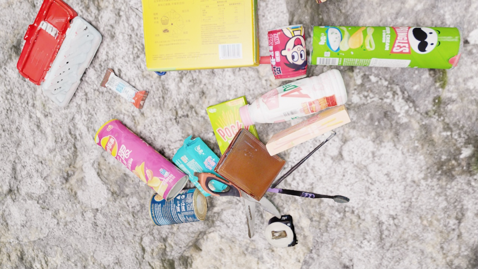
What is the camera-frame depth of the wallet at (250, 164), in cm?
66.6
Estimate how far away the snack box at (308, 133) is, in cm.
65.1
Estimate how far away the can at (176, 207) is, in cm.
77.0
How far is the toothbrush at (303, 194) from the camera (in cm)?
72.7
